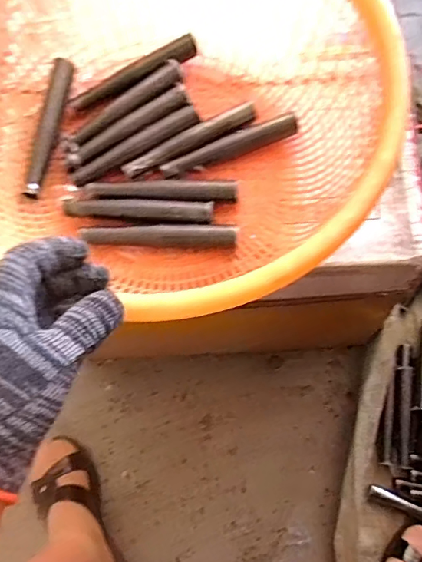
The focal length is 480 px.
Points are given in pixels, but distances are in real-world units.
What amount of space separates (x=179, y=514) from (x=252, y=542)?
0.383 feet

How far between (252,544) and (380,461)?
0.23m

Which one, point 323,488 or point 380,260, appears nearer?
point 380,260

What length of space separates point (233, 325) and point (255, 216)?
28.1 centimetres

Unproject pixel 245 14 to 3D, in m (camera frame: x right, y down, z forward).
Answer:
(0.038, -0.261, 0.544)

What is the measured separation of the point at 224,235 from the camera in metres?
0.47

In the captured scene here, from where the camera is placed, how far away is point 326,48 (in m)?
0.50

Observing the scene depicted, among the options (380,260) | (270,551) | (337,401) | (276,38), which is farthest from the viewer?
(337,401)

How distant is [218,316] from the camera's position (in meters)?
0.76

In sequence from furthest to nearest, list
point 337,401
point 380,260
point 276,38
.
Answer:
point 337,401 > point 276,38 > point 380,260

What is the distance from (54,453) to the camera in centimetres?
66.6

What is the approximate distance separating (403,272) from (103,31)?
1.330 ft

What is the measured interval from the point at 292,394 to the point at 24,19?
0.56 metres

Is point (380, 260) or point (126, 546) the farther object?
point (126, 546)

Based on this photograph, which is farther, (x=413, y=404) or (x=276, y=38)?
(x=413, y=404)

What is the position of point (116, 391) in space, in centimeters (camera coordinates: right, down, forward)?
(-14.9, 18.1, 74.2)

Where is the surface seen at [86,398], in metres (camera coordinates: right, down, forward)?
(-0.195, 0.191, 0.738)

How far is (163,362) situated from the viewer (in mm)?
756

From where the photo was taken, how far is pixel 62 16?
547mm

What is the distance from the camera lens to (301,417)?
0.71 metres

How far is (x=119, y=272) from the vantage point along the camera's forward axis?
1.600 feet

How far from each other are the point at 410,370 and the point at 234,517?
1.135 feet

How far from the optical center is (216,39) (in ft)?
1.86
